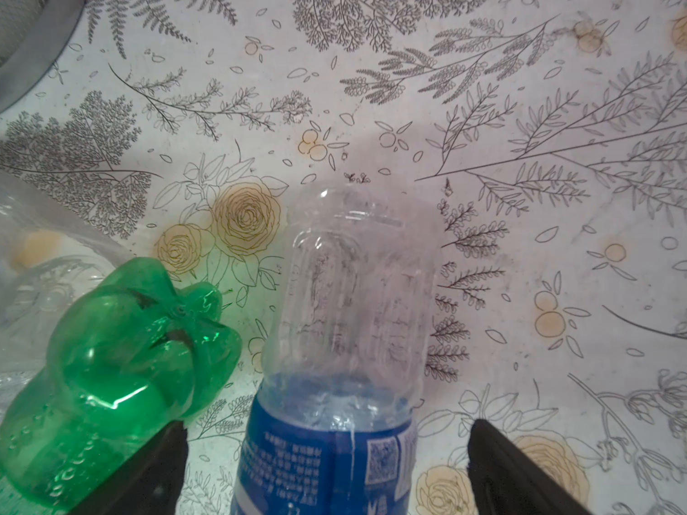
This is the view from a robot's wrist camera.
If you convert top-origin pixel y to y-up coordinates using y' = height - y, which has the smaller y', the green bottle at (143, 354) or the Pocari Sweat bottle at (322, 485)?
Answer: The Pocari Sweat bottle
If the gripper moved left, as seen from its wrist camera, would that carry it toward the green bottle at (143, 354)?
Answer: Yes
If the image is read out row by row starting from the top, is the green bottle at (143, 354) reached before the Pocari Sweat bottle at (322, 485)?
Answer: Yes
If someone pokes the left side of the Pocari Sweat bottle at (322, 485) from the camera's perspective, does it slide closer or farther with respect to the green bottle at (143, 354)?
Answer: Farther
